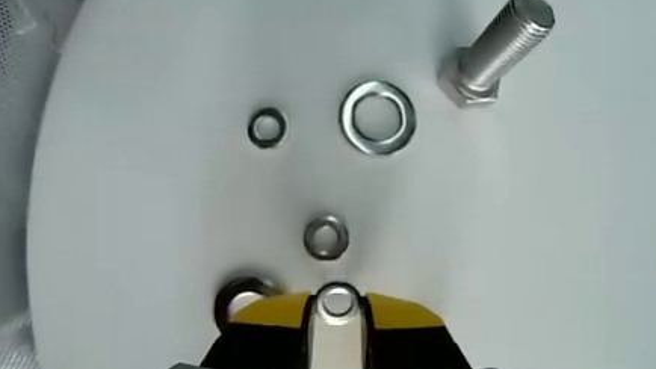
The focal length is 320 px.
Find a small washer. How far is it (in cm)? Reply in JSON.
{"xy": [396, 141], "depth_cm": 14.1}
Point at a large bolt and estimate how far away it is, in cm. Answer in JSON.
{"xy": [473, 70], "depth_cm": 12.6}
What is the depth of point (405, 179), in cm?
13.8
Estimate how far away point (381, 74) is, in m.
0.15
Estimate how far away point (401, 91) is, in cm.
14.5
